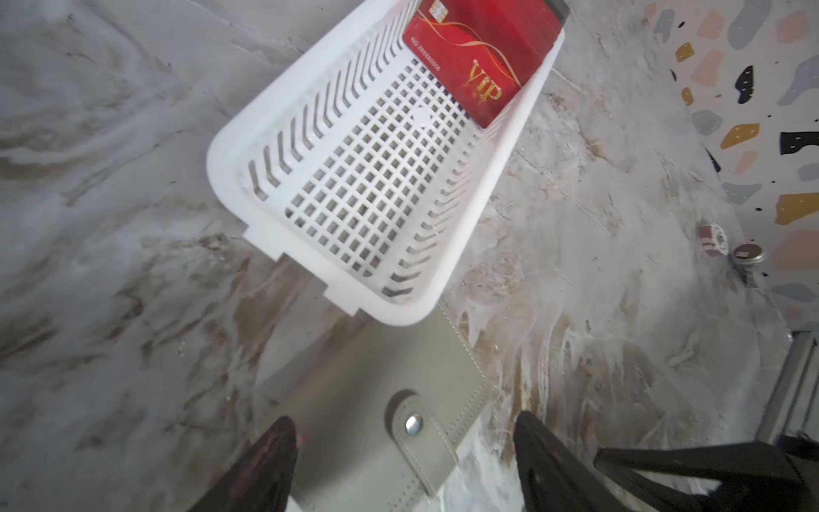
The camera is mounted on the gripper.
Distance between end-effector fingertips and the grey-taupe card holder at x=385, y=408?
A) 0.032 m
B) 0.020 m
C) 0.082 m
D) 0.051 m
D
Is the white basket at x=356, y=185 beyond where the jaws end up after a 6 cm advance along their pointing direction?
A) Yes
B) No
A
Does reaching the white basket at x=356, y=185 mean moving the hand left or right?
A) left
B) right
A
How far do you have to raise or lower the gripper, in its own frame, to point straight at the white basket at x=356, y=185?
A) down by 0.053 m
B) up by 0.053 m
B
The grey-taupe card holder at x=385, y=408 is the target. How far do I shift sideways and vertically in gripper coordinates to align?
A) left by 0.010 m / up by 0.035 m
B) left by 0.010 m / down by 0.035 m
B
